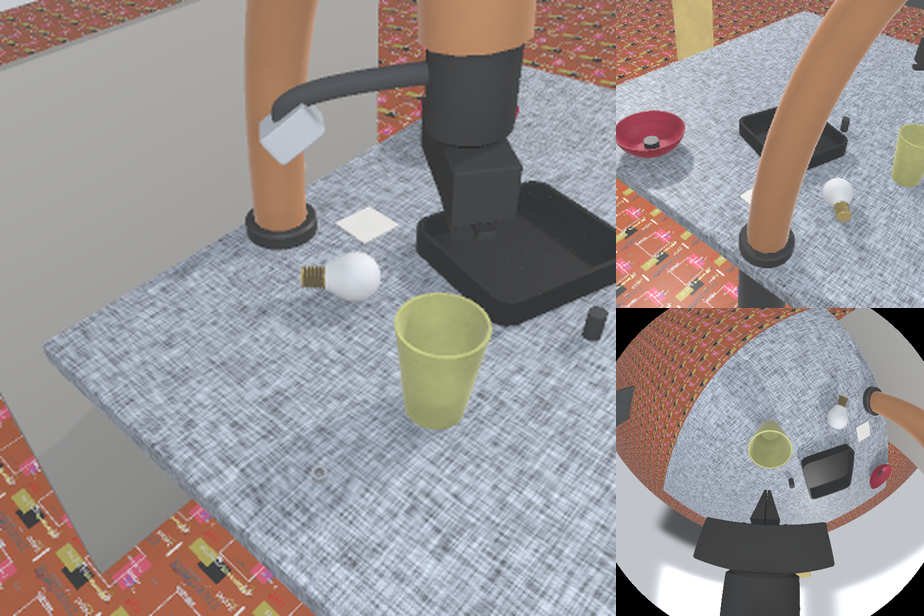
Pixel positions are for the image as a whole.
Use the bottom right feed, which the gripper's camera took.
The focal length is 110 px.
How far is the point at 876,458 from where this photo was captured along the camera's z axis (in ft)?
1.085

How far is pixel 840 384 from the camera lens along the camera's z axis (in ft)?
0.664

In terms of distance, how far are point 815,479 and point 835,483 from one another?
0.330ft

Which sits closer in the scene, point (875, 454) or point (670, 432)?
point (875, 454)

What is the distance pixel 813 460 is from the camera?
30.6 centimetres

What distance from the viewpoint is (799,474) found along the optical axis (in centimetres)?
37.4

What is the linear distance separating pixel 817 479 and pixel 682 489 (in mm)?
624

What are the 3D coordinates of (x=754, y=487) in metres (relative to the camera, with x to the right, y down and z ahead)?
(-0.058, 0.094, 0.413)

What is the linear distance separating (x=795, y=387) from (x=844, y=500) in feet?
1.861

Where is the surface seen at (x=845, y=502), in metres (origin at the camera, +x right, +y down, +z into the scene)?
(0.412, 0.220, 0.502)

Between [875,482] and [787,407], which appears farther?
[875,482]

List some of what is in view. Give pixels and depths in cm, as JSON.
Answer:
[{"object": "cup", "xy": [770, 446], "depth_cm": 27.5}, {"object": "tile", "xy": [863, 431], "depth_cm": 26.9}, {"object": "nut", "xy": [740, 386], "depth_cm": 21.2}, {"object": "bulb", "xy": [838, 414], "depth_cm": 20.7}, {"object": "cap", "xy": [791, 483], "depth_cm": 36.3}, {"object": "tray", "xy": [828, 471], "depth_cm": 36.2}]

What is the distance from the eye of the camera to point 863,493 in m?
0.468

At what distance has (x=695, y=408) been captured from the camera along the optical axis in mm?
240

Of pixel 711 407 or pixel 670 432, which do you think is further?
pixel 670 432

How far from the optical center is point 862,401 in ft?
0.713

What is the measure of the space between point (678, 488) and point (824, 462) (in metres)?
0.669

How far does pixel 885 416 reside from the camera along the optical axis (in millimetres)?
164
